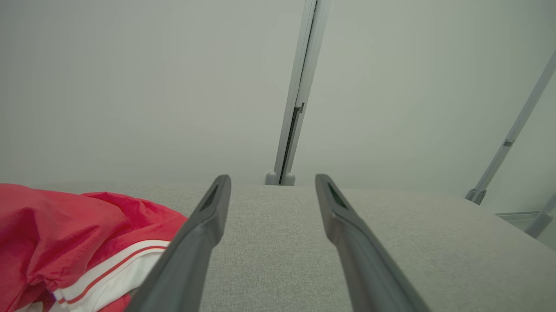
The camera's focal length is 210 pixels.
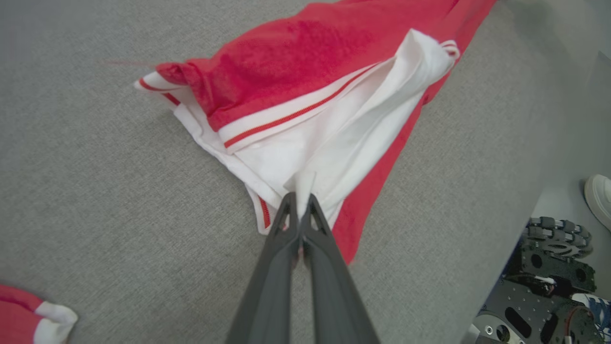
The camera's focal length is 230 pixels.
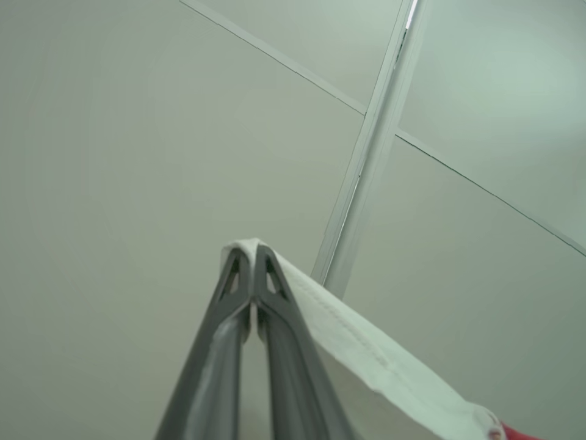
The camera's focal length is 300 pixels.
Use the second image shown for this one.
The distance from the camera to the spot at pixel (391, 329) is 14.6 cm.
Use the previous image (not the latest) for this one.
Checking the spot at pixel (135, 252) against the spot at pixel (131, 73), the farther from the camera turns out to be the spot at pixel (131, 73).
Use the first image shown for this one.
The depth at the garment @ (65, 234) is 16.6 cm.
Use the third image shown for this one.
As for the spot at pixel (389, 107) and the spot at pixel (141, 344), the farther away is the spot at pixel (389, 107).
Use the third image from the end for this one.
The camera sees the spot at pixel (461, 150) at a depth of 88.4 cm.
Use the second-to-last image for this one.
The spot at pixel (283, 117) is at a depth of 15.6 cm.
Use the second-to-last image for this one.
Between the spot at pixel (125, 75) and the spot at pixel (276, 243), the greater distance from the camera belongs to the spot at pixel (125, 75).
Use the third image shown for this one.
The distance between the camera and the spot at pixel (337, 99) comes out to 56.2 cm.
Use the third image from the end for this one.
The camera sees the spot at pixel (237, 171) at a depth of 75.2 cm.
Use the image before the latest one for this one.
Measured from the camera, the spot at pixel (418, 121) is 18.7 cm away.
